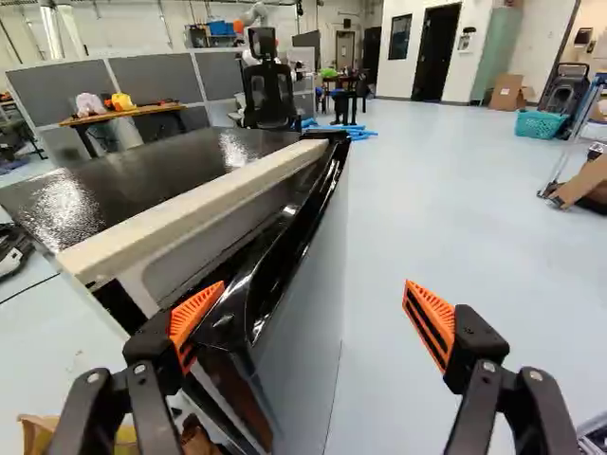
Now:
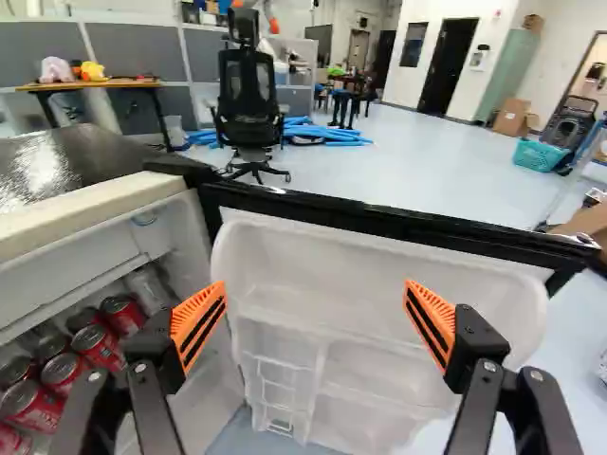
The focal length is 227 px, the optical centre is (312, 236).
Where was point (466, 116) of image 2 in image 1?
[461, 98]
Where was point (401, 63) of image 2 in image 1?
[390, 57]
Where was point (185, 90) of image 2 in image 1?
[202, 109]
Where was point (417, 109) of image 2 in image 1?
[411, 98]
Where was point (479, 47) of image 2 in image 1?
[465, 30]
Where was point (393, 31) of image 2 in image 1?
[377, 28]
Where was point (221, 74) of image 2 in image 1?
[245, 89]
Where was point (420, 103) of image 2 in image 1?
[414, 92]
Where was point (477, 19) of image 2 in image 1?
[460, 3]
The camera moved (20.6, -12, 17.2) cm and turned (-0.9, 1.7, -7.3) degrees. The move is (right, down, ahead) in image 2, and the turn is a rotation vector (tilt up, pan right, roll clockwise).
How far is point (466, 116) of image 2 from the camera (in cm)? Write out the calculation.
In image 1: (461, 98)
Lens distortion: small
Without the rotation = (461, 98) rotated by (0.9, -1.7, 7.3) degrees = (469, 115)
Disparity in x = 469 − 466 = 3 px, too small to triangulate
Estimated depth ≈ 518.1 cm
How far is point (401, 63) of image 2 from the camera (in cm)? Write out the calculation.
In image 1: (390, 57)
Lens distortion: small
Without the rotation = (390, 57) rotated by (0.9, -1.7, 7.3) degrees = (406, 64)
Disparity in x = 406 − 401 = 5 px, too small to triangulate
Estimated depth ≈ 620.5 cm
